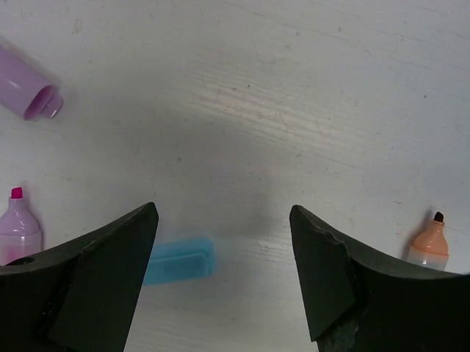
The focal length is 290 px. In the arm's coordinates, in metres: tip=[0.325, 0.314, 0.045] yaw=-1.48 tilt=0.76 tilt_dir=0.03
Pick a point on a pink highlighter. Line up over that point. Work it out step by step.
Pink highlighter: at (20, 231)
Spot straight below the gripper: (222, 201)
Gap right in the image: about -0.112 m
Gap up in the image: about -0.014 m
Image right, in the arm's axes = (cos(yaw), sin(yaw)) = (cos(-1.48), sin(-1.48)) = (0.091, -0.996)
Image up, in the arm's axes = (-sin(yaw), cos(yaw)) = (0.996, 0.091)
Move = gap right * image right + gap up * image up = -0.112 * (0.091, -0.996) + (-0.014) * (0.996, 0.091) = (-0.024, 0.110) m
Goal = tip + move = (0.325, 0.314) + (-0.024, 0.110) = (0.301, 0.424) m
Length of the move = sqrt((-0.024)^2 + 0.110^2) = 0.113 m
Already lined up (within 0.02 m)? 0.113 >= 0.02, so no
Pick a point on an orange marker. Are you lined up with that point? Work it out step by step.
Orange marker: at (428, 249)
Spot straight below the gripper: (222, 201)
Gap right in the image: about 0.130 m
Gap up in the image: about -0.031 m
Image right, in the arm's axes = (cos(yaw), sin(yaw)) = (cos(-1.48), sin(-1.48)) = (0.091, -0.996)
Image up, in the arm's axes = (-sin(yaw), cos(yaw)) = (0.996, 0.091)
Move = gap right * image right + gap up * image up = 0.130 * (0.091, -0.996) + (-0.031) * (0.996, 0.091) = (-0.019, -0.132) m
Goal = tip + move = (0.325, 0.314) + (-0.019, -0.132) = (0.306, 0.182) m
Length of the move = sqrt((-0.019)^2 + (-0.132)^2) = 0.133 m
Lined up (within 0.02 m)? 0.133 >= 0.02, so no
